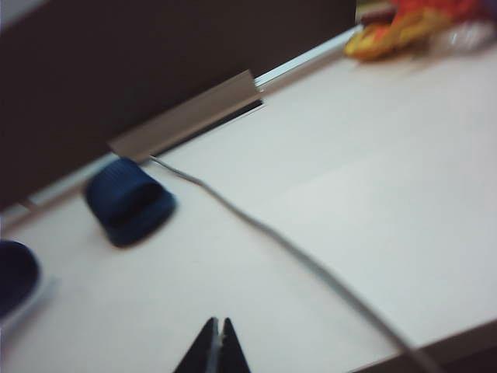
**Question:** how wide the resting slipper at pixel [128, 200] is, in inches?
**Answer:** 3.9 inches

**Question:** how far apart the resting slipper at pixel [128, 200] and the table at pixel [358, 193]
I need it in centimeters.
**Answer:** 33.3 centimeters

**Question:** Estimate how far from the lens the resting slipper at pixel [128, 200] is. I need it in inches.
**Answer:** 20.3 inches

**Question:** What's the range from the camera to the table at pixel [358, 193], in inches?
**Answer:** 13.5 inches

